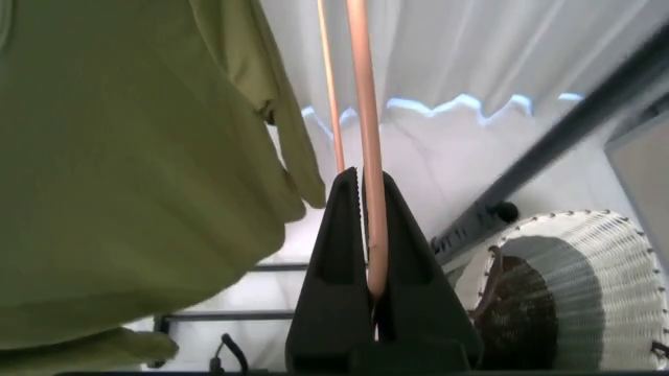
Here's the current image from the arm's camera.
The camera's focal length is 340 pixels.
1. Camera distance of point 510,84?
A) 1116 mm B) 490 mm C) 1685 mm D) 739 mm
A)
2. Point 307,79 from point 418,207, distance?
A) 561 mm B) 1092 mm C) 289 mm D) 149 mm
A)
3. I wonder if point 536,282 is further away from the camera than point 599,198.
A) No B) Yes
A)
